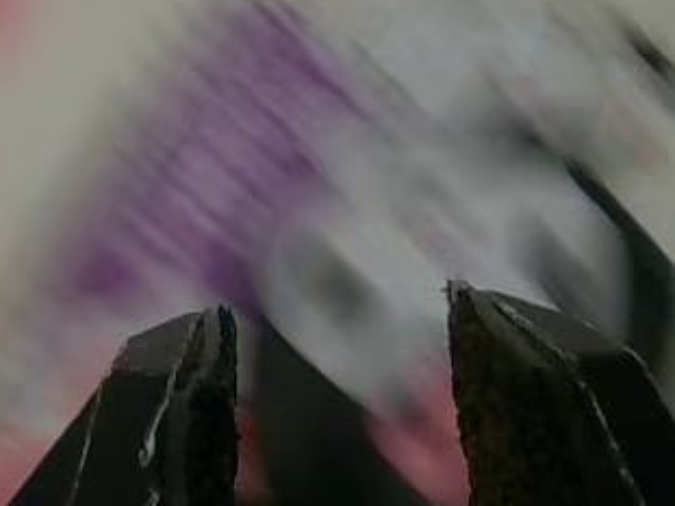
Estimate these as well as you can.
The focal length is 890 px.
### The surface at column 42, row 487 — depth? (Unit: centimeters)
6.9cm from the camera.

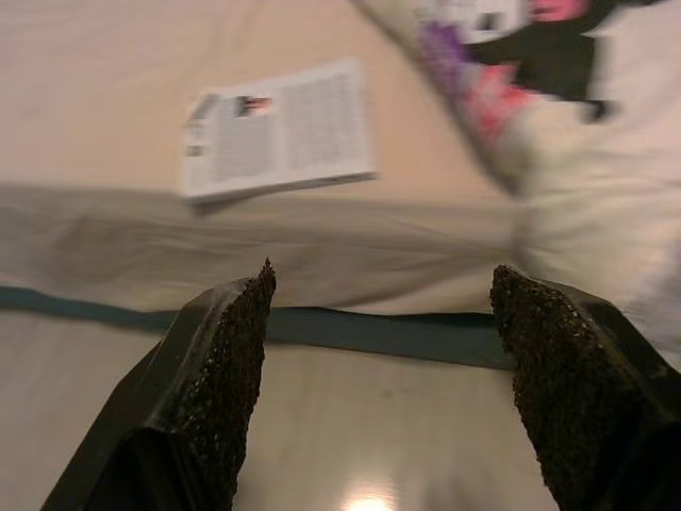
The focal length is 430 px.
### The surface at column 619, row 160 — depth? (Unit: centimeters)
32.4cm from the camera.

